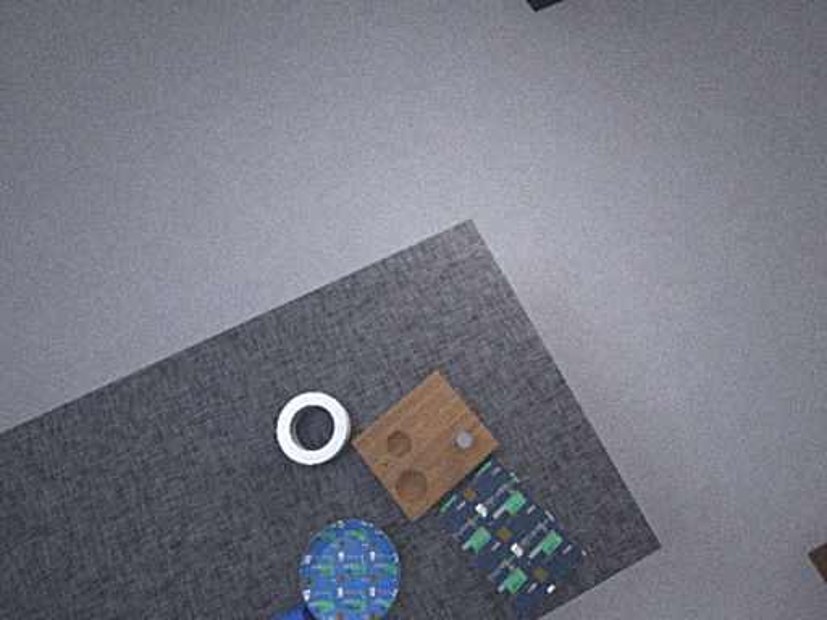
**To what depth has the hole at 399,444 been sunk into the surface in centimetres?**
1.1

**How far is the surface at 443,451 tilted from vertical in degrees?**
90

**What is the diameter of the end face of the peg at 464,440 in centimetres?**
2.3

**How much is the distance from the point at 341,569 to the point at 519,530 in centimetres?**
29.3

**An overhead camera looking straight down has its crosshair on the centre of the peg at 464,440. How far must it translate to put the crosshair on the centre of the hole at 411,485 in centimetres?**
11.1

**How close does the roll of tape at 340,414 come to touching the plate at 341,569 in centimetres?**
9.7

